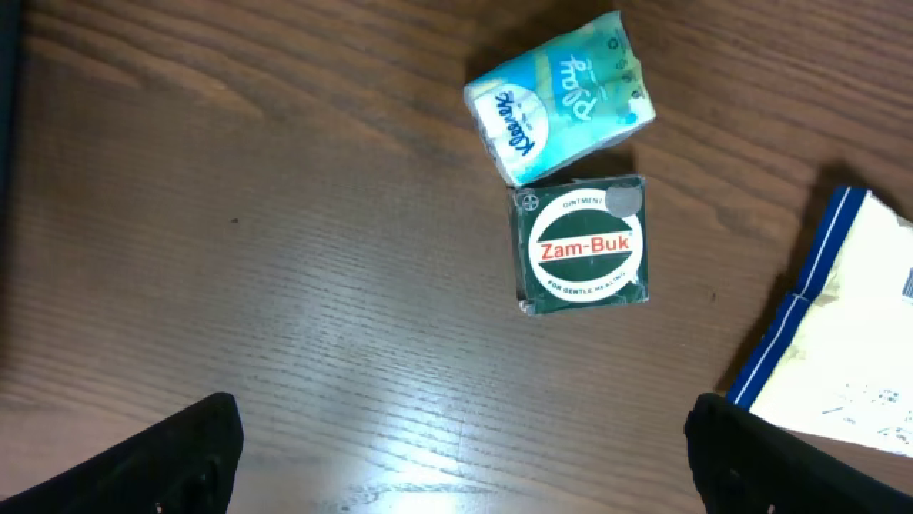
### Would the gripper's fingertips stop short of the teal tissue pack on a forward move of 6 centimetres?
yes

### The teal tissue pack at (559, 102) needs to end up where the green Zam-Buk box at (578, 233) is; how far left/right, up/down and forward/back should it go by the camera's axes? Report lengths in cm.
right: 1.3 centimetres / down: 5.6 centimetres / forward: 2.1 centimetres

